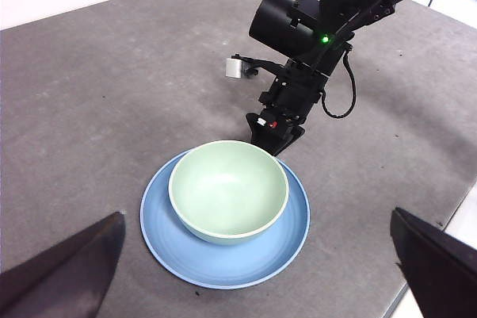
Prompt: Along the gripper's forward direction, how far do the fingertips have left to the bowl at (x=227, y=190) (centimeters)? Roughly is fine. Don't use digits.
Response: Thirty-one centimetres

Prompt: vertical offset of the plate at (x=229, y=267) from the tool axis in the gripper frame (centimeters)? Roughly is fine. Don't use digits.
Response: Twenty-one centimetres down

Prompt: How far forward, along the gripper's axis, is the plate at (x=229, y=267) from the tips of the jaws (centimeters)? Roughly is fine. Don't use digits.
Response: Twenty-two centimetres

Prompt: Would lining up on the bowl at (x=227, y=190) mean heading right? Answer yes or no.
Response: No

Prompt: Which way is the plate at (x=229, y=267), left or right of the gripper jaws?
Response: Left

